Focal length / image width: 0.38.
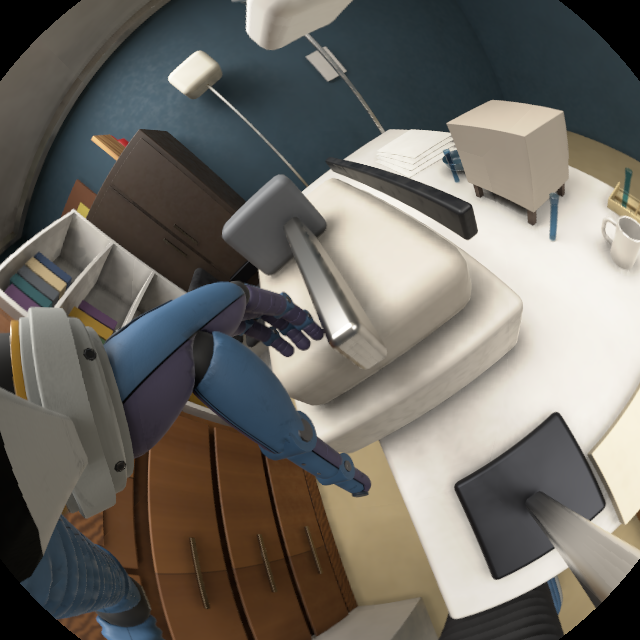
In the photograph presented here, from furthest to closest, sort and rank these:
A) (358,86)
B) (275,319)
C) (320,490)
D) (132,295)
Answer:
1. (358,86)
2. (132,295)
3. (320,490)
4. (275,319)

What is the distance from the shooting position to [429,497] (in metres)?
0.283

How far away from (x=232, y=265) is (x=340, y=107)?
1609mm

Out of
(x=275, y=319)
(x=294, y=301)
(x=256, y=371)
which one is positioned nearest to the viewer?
(x=256, y=371)

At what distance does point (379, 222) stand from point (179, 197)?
136.2cm

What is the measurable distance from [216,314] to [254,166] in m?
2.079

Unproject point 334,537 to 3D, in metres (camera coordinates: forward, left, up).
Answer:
(0.900, -0.076, -1.146)

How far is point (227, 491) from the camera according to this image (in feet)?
2.318

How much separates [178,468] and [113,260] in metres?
1.250

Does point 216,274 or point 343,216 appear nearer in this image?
point 343,216

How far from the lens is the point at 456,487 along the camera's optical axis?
25.4 cm

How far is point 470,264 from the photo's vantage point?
29.7 centimetres

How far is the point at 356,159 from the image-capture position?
112.9 centimetres

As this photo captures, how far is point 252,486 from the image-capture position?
0.813m

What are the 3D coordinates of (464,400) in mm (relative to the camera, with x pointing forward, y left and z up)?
(335, -240, -134)

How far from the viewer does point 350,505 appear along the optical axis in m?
0.972

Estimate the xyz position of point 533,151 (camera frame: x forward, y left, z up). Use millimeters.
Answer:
(235, -391, 308)

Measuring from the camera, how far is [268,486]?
904 millimetres

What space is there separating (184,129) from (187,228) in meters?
0.965

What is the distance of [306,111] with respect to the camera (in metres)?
1.437

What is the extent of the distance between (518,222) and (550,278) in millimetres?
176

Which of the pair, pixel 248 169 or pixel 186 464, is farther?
pixel 248 169
